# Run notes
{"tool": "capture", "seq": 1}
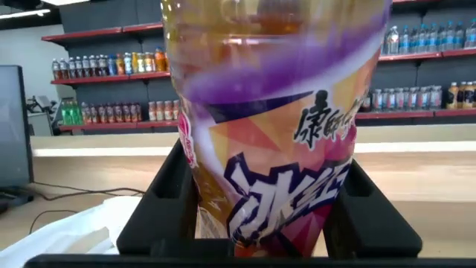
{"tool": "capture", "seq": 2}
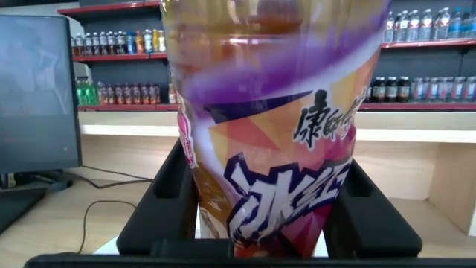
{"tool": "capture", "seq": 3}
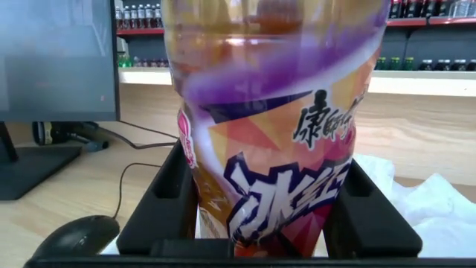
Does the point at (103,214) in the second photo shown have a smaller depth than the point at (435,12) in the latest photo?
yes

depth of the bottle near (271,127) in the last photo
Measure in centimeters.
6.2

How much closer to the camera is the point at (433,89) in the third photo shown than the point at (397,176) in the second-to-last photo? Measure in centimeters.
20.3

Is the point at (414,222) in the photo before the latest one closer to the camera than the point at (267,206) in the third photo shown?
no

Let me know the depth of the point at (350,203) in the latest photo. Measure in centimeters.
7.7

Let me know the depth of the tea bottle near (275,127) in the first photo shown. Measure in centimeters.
6.3

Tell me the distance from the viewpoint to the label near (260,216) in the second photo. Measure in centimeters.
7.6

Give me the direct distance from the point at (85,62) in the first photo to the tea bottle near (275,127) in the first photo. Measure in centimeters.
232.8

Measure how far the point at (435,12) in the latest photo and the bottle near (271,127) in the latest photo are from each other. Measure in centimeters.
189.6

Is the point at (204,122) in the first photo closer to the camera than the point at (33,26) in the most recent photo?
yes

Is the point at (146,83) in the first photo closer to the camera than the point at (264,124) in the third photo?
no

